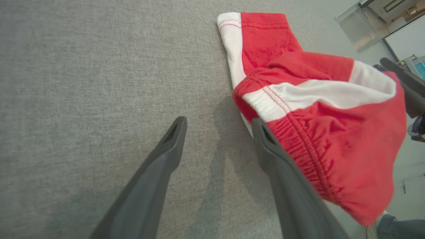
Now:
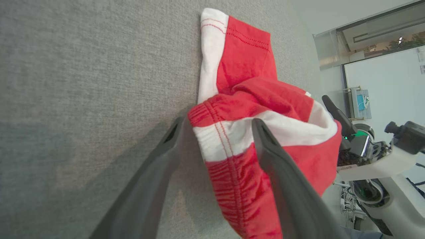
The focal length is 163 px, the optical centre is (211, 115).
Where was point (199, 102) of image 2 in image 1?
[233, 87]
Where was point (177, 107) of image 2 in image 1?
[216, 94]
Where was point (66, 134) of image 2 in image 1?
[141, 121]
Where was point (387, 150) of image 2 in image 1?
out of view
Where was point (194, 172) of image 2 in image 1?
[246, 150]
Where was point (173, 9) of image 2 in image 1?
[195, 24]
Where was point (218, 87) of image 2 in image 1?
[246, 73]
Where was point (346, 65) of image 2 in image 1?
[387, 38]
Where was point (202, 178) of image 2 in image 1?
[255, 156]
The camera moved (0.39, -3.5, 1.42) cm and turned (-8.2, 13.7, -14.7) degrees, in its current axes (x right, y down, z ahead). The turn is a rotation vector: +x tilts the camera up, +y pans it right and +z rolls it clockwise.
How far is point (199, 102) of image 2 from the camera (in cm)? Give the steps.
In image 1: (233, 87)
Lens distortion: small
With the camera's turn undone = (233, 87) rotated by (8.2, -13.7, 14.7) degrees = (204, 64)
Shift in y = 64 - 102 = -38 px
Pixels from centre = 64 - 115 = -51 px
Depth = (focal length * move down - pixels from centre * move ahead) / shift = (163 * (-3.5) - (-51) * 1.42) / (-38) = (-570.5 - (-72.42)) / (-38) = -498.08 / (-38) = 13.1 cm
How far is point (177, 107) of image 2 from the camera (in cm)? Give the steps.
In image 1: (216, 94)
Lens distortion: small
With the camera's turn undone = (216, 94) rotated by (8.2, -13.7, 14.7) degrees = (185, 66)
Shift in y = 66 - 107 = -41 px
Pixels from centre = 66 - 115 = -49 px
Depth = (focal length * move down - pixels from centre * move ahead) / shift = (163 * (-3.5) - (-49) * 1.42) / (-41) = (-570.5 - (-69.58)) / (-41) = -500.92 / (-41) = 12.2 cm
